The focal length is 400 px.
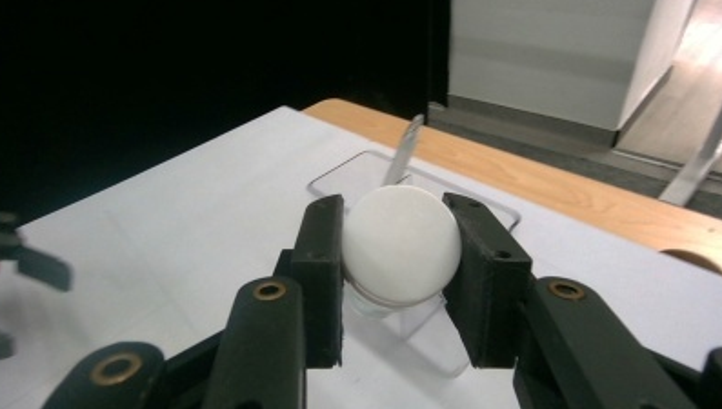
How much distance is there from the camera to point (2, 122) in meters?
0.671

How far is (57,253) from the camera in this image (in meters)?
0.405

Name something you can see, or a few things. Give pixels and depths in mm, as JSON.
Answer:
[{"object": "thin utensil", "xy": [404, 151], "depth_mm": 265}]

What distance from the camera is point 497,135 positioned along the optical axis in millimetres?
1704

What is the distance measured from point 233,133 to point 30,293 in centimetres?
30.9

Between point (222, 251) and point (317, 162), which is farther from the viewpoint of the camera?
point (317, 162)

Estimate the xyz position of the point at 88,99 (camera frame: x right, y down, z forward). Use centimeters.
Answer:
(-53.5, -20.7, 76.4)

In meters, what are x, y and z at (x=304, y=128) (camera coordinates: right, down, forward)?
(-0.081, -0.110, 0.567)

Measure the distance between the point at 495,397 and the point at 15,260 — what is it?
33.8 centimetres

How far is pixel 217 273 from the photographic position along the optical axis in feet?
1.176

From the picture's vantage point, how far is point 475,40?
1681 millimetres

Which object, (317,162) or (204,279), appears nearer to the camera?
(204,279)

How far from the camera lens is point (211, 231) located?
40.6 centimetres

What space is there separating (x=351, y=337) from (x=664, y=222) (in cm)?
31.2

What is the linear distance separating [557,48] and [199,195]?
1.488 m

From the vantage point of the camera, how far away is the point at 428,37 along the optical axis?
1277 millimetres

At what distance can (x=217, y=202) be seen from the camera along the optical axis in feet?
1.461

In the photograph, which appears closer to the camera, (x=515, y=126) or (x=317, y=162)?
(x=317, y=162)
